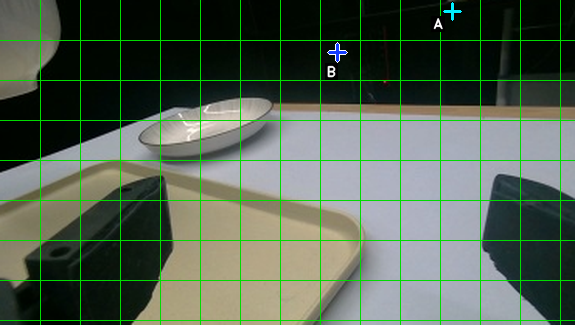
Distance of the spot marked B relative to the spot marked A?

21.4 inches

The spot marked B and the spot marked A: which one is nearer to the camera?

The spot marked A

